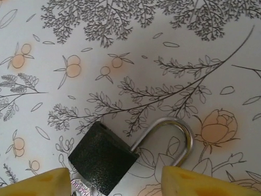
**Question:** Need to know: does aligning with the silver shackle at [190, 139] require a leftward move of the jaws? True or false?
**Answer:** False.

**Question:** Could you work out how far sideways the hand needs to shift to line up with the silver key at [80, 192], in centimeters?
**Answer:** 2.2 cm to the left.

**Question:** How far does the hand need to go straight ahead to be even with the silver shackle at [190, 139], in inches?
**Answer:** Approximately 0.8 in.

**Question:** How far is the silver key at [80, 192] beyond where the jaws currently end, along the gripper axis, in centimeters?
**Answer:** Approximately 2.2 cm.

